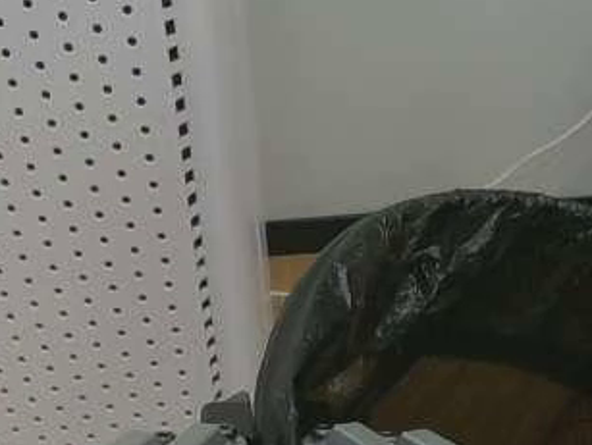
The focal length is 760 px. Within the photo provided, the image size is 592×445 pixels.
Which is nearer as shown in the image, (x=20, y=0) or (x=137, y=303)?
(x=20, y=0)

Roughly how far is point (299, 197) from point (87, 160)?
2.461ft

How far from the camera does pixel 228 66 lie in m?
0.427

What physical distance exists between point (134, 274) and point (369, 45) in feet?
2.321

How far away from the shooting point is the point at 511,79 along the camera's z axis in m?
1.088

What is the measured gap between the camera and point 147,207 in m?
0.420

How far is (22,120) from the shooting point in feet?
1.302

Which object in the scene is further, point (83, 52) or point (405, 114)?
point (405, 114)

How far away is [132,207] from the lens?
41.9 cm

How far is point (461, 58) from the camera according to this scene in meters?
1.074

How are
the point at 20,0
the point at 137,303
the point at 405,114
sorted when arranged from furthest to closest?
the point at 405,114
the point at 137,303
the point at 20,0

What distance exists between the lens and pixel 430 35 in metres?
1.059

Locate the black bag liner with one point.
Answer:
(533, 289)

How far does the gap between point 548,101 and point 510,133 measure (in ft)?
0.221

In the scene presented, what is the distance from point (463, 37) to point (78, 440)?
791 mm

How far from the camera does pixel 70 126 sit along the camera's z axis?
1.310 feet

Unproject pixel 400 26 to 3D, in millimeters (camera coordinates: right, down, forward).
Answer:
(139, -266, 1050)

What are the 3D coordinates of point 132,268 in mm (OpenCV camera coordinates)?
(-96, 27, 435)
